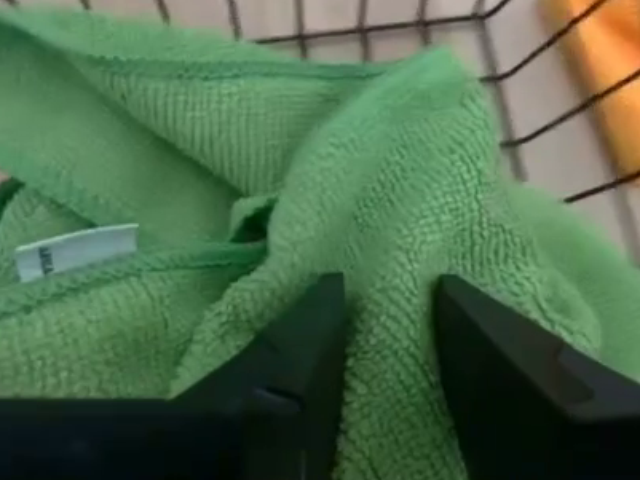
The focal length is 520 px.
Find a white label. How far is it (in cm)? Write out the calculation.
Position in the image: (74, 252)
Edges: (17, 265), (136, 233)
Size in the image = √((136 − 17)² + (265 − 233)²) = 123 px
Actual size ≈ 2.6 cm
Depth = focal length × actual size / size in the image = 520 × 2.6 / 123 = 11.0 cm
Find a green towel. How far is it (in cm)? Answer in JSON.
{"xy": [390, 259], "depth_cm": 9.4}
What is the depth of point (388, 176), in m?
0.10
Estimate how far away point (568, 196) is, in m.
0.20
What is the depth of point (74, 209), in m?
0.12
